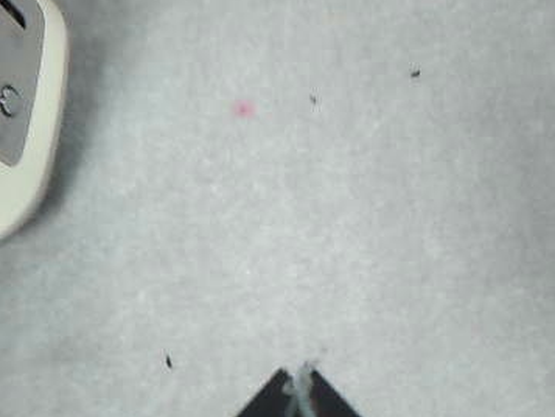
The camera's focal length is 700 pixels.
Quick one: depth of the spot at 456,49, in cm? approx. 35.3 cm
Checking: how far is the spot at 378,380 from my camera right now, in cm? approx. 31.0 cm
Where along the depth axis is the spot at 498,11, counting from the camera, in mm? approx. 355 mm
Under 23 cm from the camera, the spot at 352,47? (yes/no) no
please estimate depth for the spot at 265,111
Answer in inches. approx. 14.3 in
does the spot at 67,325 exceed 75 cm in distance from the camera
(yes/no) no
